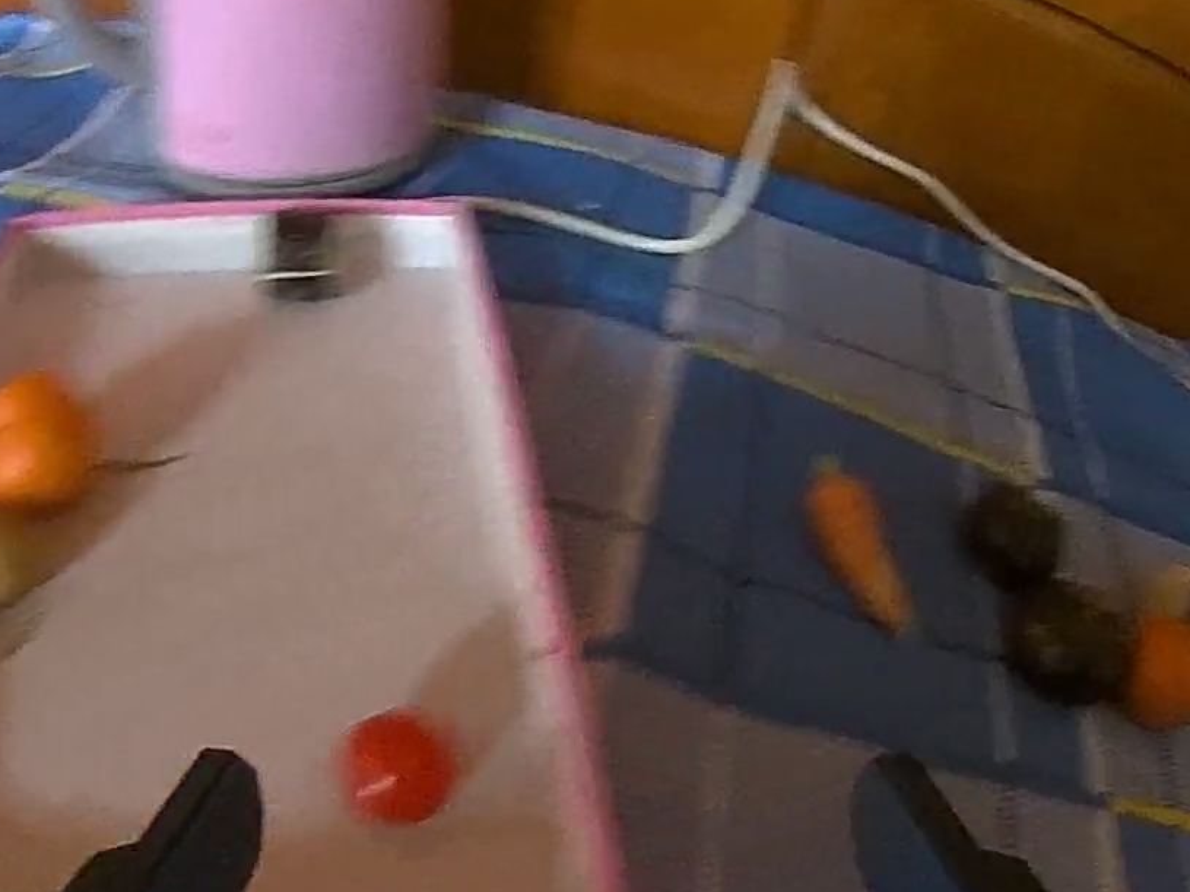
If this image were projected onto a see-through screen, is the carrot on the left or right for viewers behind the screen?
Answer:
left
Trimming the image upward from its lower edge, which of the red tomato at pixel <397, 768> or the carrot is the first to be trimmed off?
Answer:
the red tomato
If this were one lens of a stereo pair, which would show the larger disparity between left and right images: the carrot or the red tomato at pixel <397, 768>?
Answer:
the red tomato
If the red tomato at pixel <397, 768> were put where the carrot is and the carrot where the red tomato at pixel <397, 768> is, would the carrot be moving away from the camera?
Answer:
no
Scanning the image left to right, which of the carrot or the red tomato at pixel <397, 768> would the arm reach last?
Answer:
the carrot
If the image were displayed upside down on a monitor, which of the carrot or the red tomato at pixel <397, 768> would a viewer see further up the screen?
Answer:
the red tomato
